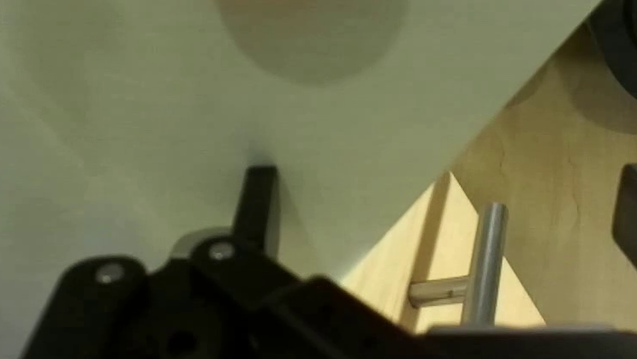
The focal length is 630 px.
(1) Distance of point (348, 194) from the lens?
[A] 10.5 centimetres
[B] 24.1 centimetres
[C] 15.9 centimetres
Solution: C
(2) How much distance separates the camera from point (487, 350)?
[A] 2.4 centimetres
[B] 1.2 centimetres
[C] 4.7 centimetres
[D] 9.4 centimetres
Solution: D
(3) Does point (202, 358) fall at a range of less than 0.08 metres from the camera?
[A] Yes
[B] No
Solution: B
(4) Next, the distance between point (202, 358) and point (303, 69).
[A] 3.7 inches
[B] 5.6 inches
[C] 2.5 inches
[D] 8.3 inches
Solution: C
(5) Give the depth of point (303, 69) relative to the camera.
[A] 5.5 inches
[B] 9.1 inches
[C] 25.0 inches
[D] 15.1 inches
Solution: A
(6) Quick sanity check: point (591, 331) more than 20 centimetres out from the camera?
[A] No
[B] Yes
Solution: A
